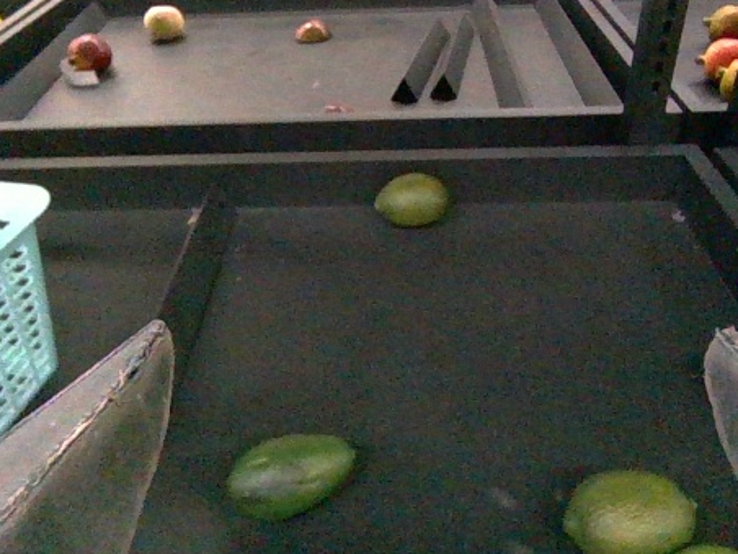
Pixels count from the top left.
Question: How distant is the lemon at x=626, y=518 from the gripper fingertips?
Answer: 41.5 centimeters, roughly.

